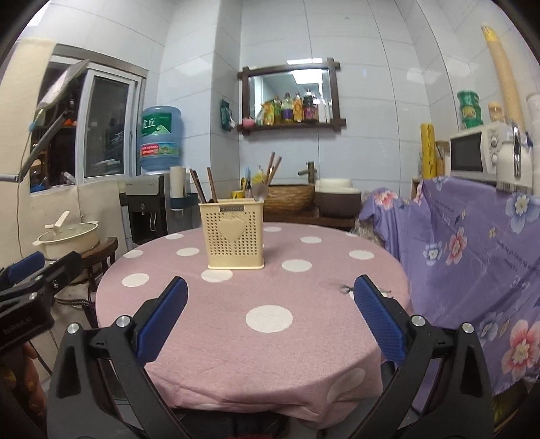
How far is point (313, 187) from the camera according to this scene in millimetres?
1119

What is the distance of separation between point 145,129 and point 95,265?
0.810m

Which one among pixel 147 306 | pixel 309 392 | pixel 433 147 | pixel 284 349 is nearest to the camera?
pixel 147 306

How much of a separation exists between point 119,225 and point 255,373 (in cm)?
123.2

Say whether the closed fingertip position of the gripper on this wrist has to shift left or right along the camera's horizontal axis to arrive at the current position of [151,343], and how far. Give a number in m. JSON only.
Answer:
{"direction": "left", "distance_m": 0.049}

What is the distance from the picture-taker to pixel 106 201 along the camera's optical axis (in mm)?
917

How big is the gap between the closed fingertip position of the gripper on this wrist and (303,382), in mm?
151

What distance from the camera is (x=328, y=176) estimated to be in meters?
1.378

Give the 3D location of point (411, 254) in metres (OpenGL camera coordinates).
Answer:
(0.655, -0.169, -0.792)

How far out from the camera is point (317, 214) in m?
1.057

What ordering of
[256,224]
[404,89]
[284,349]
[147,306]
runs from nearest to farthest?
[147,306], [284,349], [256,224], [404,89]

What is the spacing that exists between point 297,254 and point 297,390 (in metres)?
0.393

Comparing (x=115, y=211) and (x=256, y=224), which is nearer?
(x=256, y=224)

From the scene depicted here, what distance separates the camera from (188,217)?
1.219 metres

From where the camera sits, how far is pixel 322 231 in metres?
0.757

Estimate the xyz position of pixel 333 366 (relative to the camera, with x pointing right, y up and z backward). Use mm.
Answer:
(74, -173, -188)

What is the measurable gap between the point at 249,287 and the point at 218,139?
108.1cm

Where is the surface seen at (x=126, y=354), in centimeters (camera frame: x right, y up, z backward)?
(-4.8, -4.5, -4.5)

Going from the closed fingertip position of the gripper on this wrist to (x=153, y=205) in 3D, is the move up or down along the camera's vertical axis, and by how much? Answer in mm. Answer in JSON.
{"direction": "up", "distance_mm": 106}

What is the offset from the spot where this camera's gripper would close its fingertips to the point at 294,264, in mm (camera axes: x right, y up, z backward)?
(57, -75, -357)

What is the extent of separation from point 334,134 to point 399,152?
482mm

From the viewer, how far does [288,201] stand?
3.495ft

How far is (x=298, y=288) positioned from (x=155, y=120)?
3.692ft

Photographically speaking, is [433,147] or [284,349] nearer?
[284,349]

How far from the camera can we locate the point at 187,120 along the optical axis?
3.747ft

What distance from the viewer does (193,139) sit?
1158mm

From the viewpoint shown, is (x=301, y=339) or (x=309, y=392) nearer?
(x=309, y=392)
